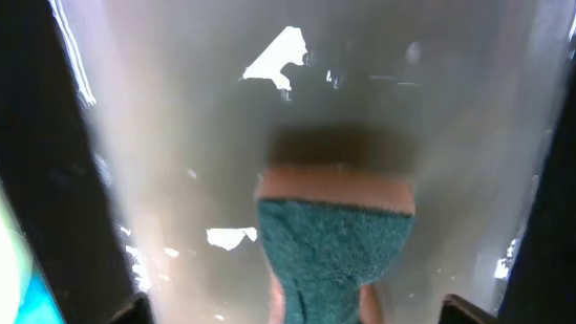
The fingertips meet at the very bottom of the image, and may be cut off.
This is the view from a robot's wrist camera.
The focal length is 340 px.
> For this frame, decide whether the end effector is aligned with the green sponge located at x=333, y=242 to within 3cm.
yes
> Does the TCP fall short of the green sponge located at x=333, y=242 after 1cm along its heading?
yes
